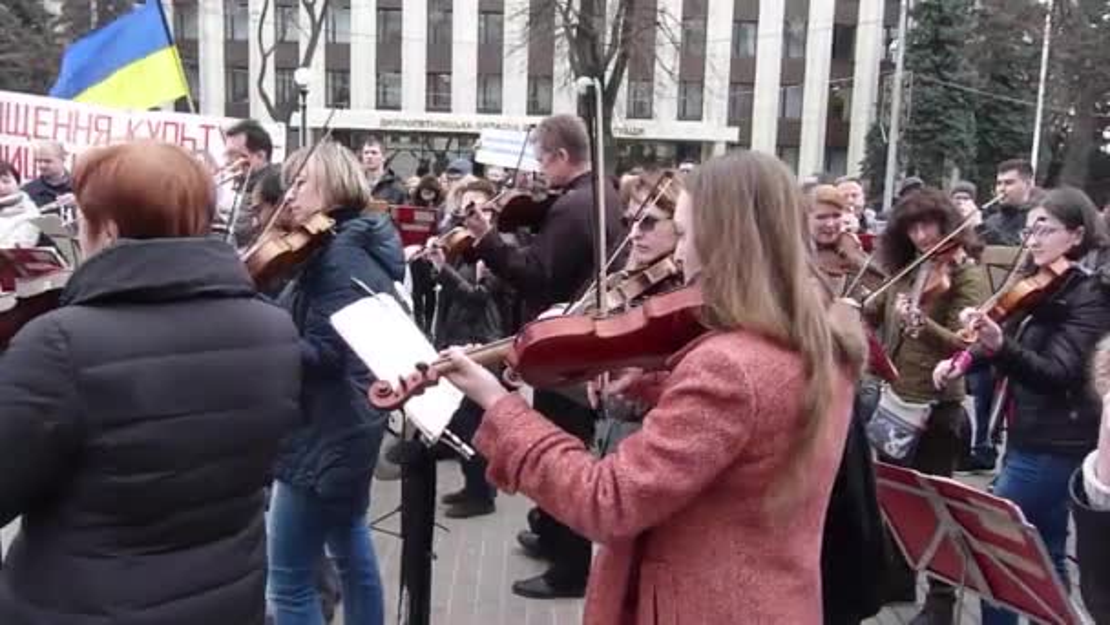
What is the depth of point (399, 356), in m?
2.182
